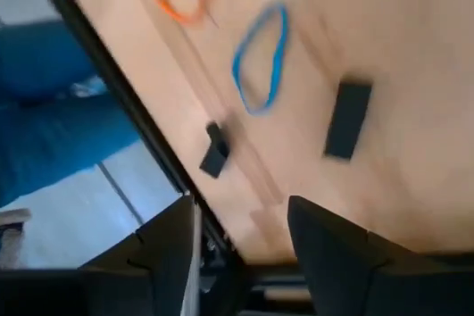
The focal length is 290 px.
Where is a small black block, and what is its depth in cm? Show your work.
Pixel: (346, 120)
Endpoints: (338, 158), (357, 79)
Size in pixels = sqrt((357 - 338)^2 + (158 - 79)^2) = 81 px
True size: about 5.5 cm
Depth = focal length * true size / size in pixels = 290 * 5.5 / 81 = 19.7 cm
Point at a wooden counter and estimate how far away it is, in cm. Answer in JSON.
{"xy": [416, 178], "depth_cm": 19.0}
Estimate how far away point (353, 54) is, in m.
0.174
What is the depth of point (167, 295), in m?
0.068
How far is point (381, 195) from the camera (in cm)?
20.8
